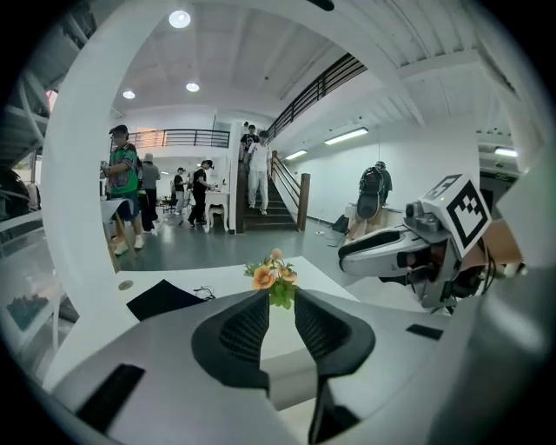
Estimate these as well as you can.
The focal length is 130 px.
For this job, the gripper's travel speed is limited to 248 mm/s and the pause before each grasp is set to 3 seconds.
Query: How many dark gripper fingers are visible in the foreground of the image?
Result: Two dark gripper fingers are visible in the foreground.
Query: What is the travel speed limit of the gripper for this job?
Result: 248 mm/s
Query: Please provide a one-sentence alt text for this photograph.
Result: A fisheye view from a gripper shows its dark jaws in front of a white table, with several people in a bright, two-level room behind.
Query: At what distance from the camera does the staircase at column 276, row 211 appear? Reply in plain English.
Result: Estimated at 3.13 metres.
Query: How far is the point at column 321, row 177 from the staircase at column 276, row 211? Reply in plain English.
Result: Around 1.93 metres.
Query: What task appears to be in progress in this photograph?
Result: The gripper appears to be reaching for or holding a small bunch of orange flowers with green leaves.
